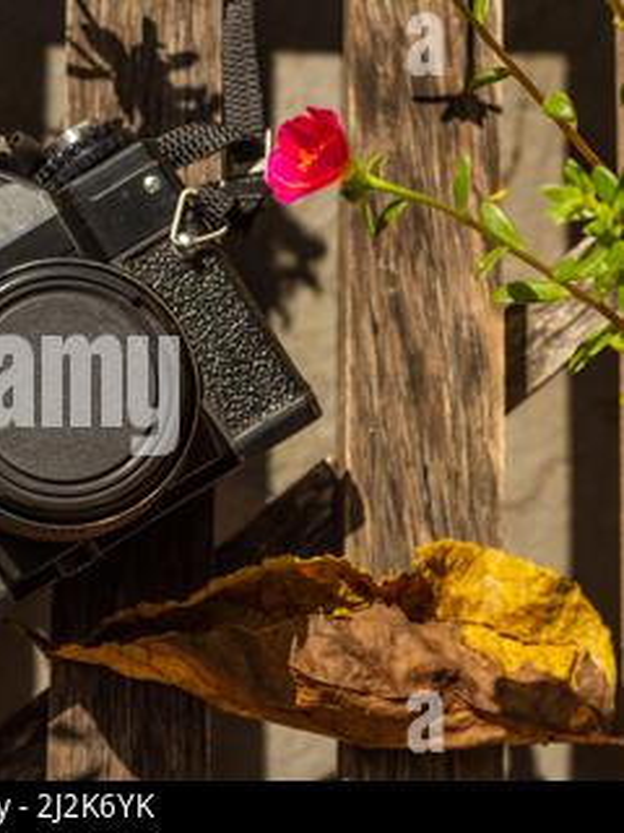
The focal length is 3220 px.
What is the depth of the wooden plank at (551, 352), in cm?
84.1
